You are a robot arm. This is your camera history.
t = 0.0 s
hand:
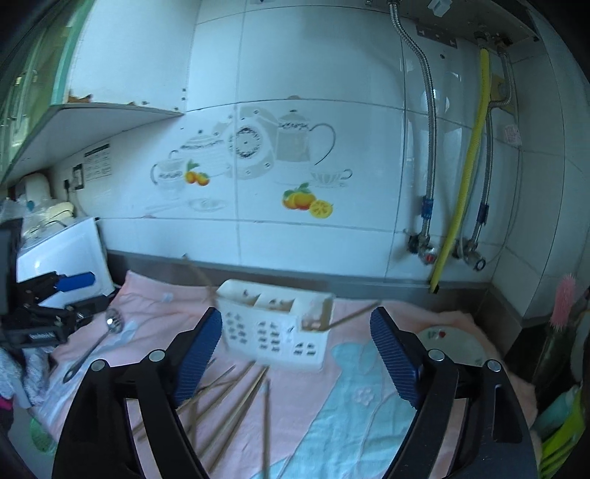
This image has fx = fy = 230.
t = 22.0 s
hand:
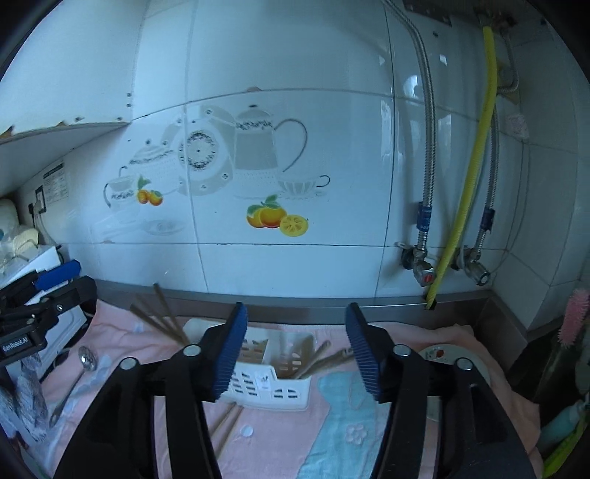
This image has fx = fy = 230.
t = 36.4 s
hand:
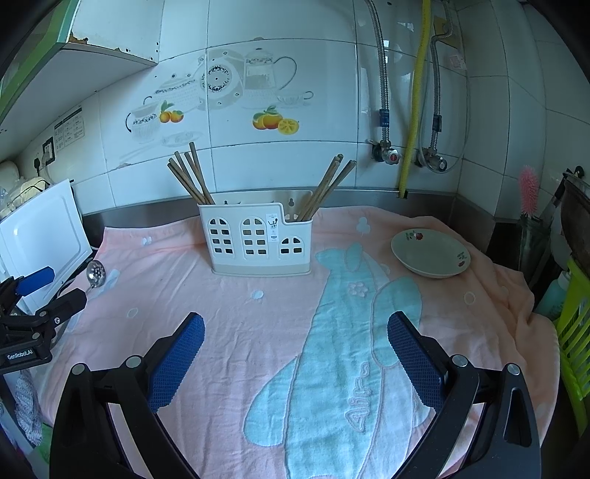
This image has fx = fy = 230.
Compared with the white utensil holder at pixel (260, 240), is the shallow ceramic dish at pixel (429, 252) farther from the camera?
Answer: Yes.
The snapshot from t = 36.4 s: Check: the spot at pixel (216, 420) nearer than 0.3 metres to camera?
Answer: Yes.
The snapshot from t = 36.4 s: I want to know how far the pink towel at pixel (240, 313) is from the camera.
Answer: 0.339 metres.
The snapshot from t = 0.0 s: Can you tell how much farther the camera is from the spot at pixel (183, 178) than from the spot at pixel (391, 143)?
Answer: 0.085 metres.
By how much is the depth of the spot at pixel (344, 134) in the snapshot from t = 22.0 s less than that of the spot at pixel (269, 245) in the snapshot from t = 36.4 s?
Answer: 0.088 metres.
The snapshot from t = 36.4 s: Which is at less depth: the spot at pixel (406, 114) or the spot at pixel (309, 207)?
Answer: The spot at pixel (309, 207).
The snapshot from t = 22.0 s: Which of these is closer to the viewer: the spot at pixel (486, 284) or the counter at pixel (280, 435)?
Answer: The counter at pixel (280, 435).
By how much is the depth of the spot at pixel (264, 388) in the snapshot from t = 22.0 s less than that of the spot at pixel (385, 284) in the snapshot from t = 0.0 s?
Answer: 0.177 metres.
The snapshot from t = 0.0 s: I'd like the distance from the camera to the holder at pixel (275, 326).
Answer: 0.343 metres.
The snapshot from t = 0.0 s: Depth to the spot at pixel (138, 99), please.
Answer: 0.248 metres.
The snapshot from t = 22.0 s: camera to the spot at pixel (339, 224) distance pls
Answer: 0.360 metres.
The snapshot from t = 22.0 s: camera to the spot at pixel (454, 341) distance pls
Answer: 0.367 metres.
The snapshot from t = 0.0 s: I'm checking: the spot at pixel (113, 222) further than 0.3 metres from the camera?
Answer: Yes.
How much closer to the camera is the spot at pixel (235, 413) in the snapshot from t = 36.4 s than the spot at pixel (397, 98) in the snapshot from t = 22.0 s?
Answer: 0.062 metres.
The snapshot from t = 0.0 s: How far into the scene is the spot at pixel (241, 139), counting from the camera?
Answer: 0.404 metres.
